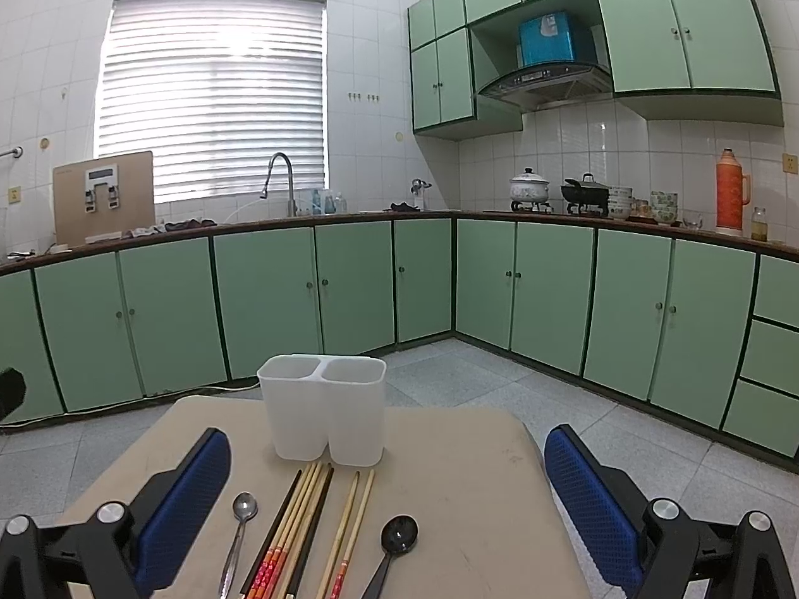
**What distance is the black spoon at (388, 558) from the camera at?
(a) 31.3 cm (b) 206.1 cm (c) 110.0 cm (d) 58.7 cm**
(a)

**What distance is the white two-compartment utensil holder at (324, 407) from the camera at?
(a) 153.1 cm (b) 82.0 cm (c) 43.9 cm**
(c)

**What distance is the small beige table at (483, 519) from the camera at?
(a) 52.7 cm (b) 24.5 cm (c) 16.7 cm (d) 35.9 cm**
(d)

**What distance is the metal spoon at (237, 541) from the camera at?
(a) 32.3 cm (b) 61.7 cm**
(a)

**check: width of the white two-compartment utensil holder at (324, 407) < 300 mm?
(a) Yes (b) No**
(a)

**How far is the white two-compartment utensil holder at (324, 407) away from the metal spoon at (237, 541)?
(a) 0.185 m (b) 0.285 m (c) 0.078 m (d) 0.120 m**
(a)

